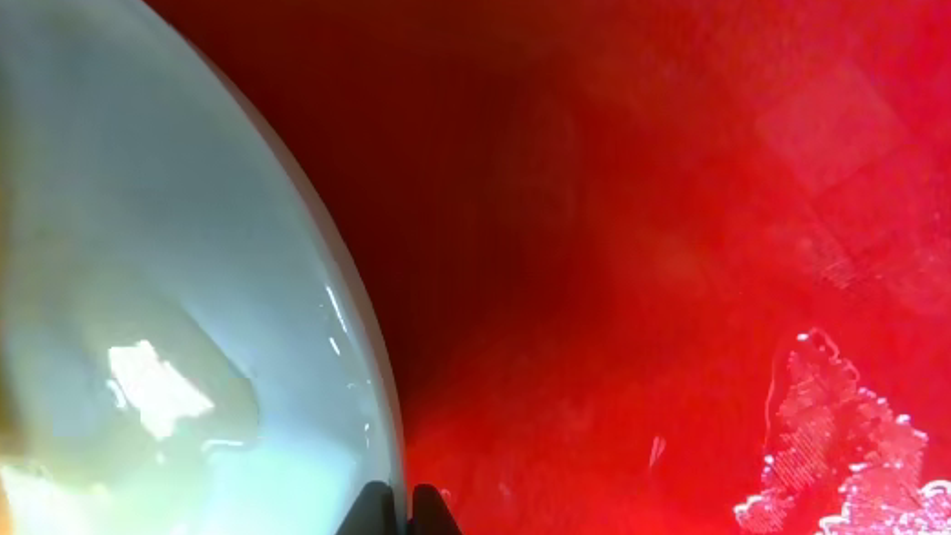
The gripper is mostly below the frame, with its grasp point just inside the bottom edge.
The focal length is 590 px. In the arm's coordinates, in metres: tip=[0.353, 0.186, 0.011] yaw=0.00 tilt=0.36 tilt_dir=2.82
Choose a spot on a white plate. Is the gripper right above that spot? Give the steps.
White plate: at (203, 389)
Where the gripper would land: (427, 457)
Offset right in the image ≈ -0.046 m
Offset up in the image ≈ 0.008 m
Image right, in the arm's axes = (cos(yaw), sin(yaw)) = (cos(0.00), sin(0.00)) = (1.000, 0.000)
Image up, in the arm's axes = (-sin(yaw), cos(yaw)) = (0.000, 1.000)
Move = offset right · image right + offset up · image up = -0.046 · (1.000, 0.000) + 0.008 · (0.000, 1.000) = (-0.046, 0.008) m
New position = tip + move = (0.353, 0.186) + (-0.046, 0.008) = (0.307, 0.194) m
Distance to move = √((-0.046)² + 0.008²) = 0.047 m
Lined up (within 0.02 m)? 0.047 ≥ 0.02, so no
